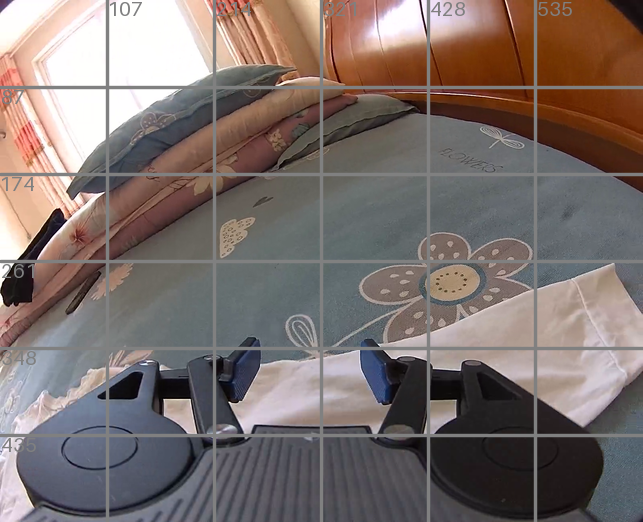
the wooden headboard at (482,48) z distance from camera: 35.0 cm
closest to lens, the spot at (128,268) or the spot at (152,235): The spot at (128,268)
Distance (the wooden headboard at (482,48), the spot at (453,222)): 38.4 cm
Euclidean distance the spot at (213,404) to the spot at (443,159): 46.4 cm
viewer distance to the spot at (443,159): 40.9 cm
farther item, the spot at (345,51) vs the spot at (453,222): The spot at (345,51)
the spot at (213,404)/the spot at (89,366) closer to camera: The spot at (213,404)
